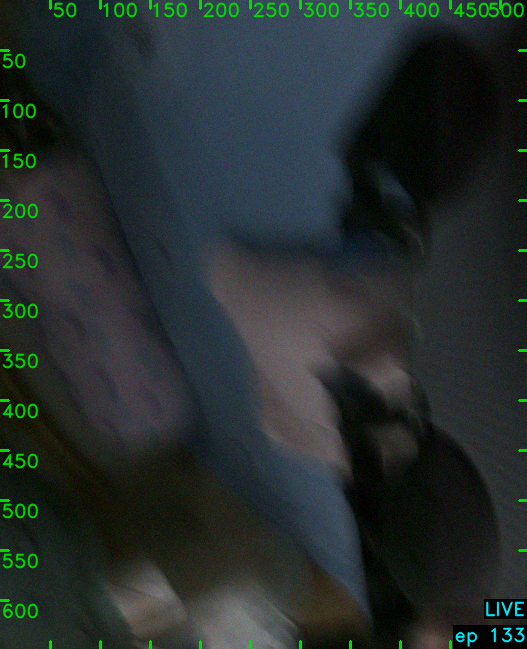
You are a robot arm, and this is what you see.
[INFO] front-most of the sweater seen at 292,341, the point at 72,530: The sweater seen at 292,341.
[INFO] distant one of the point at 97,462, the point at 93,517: The point at 97,462.
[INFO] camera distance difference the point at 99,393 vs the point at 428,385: 679 mm.
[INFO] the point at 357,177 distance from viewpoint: 79 mm.
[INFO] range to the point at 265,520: 1017 mm.
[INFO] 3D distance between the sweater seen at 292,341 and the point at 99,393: 736 mm.
